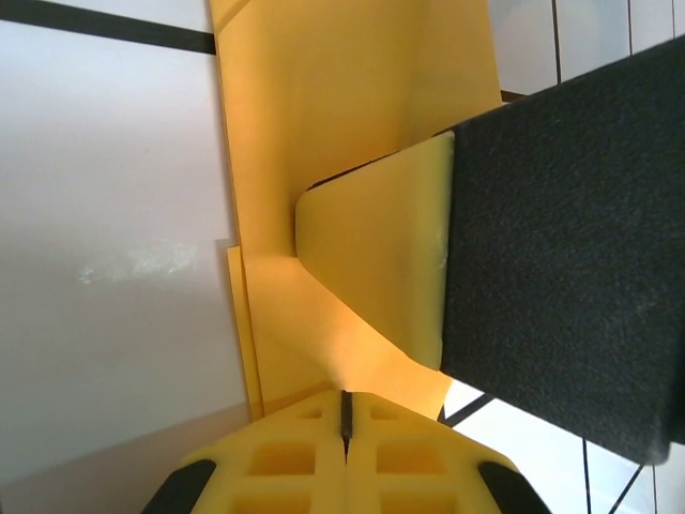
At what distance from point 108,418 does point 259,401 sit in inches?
1.09

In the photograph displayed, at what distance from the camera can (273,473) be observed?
2.80 inches

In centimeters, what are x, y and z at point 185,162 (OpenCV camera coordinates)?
(-2.8, -1.8, 7.6)

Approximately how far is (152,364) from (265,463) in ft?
0.08

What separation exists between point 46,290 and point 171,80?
0.04 m

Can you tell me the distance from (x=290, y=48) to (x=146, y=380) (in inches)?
2.78

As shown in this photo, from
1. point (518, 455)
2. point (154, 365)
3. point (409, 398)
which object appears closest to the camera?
point (154, 365)

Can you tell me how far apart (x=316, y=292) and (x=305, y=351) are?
0.01 meters

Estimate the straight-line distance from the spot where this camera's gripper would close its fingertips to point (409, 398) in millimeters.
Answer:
26

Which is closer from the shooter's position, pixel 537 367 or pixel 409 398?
pixel 537 367

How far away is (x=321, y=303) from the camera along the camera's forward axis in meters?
0.10

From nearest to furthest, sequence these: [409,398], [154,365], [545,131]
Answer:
[545,131] → [154,365] → [409,398]

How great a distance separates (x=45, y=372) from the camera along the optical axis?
63mm

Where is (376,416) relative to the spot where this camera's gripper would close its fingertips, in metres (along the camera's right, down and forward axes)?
(0.005, -0.004, -0.013)

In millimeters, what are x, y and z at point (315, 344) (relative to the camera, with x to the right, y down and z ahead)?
(-6, 19, 94)

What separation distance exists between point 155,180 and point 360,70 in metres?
0.06

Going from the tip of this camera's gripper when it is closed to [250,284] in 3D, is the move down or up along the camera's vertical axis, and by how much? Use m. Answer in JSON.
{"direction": "up", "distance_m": 0.029}

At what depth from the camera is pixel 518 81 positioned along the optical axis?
0.15 metres

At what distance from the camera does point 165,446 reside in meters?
0.07

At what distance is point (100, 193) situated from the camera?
6.8cm

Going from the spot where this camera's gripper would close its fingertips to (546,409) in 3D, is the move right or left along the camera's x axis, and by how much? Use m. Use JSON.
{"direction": "right", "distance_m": 0.028}

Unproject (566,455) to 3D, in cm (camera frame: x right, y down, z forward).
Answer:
(9.7, 8.4, 18.0)

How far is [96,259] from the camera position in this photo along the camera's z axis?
0.07 m

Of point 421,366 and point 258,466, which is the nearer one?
point 258,466

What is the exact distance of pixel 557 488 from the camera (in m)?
0.17

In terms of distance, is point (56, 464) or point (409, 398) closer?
point (56, 464)

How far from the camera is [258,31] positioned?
83 millimetres
